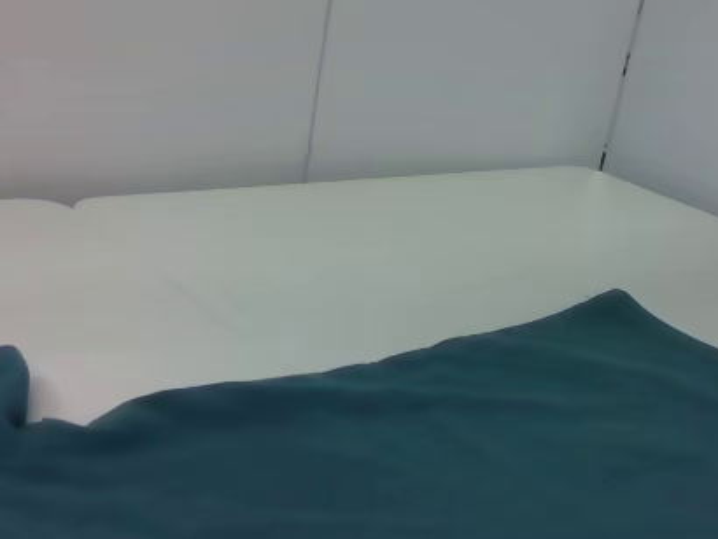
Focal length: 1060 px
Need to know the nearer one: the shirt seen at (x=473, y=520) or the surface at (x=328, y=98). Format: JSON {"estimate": "shirt seen at (x=473, y=520)"}
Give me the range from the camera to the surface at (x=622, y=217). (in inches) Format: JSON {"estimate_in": 38.8}
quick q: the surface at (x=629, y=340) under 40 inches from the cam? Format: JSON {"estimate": true}
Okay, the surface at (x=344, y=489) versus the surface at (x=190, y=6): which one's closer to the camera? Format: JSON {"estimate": "surface at (x=344, y=489)"}
